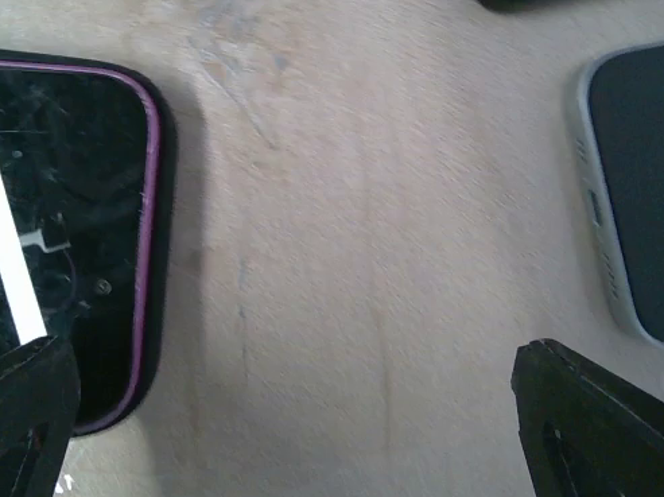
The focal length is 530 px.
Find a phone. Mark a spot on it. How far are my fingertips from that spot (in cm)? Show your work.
Where the fingertips would meet: pixel (294, 369), depth ≈ 9.6 cm
Phone: pixel (645, 107), depth ≈ 12.0 cm
Ahead = object depth - fingertip depth = 12.0 - 9.6 = 2.4 cm
Right of the fingertips ≈ 8.1 cm
Down from the fingertips ≈ -5.1 cm
Distance = √(ahead² + right² + down²) = √(2.4² + 8.1² + (-5.1)²) = 9.9 cm
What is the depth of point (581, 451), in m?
0.07
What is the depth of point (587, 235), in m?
0.13
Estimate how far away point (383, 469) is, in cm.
12.0
